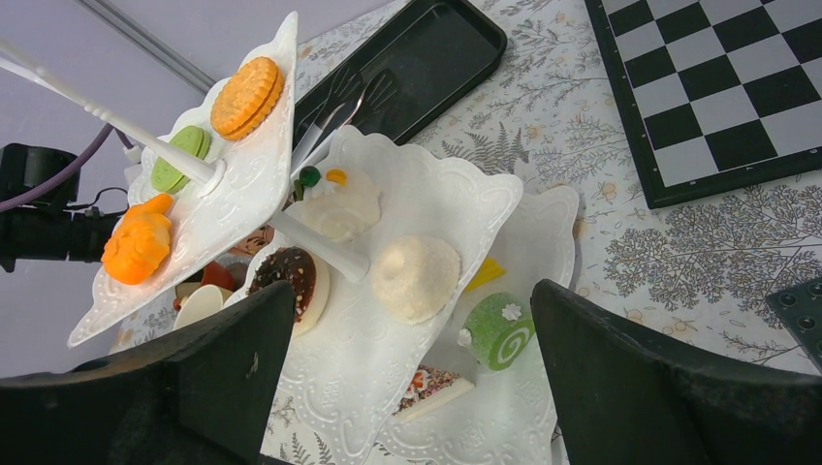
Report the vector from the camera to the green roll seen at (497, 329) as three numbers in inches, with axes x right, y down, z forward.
2.5, 2.8, 12.6
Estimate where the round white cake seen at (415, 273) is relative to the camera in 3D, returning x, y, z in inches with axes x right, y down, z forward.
0.0, 0.8, 9.3
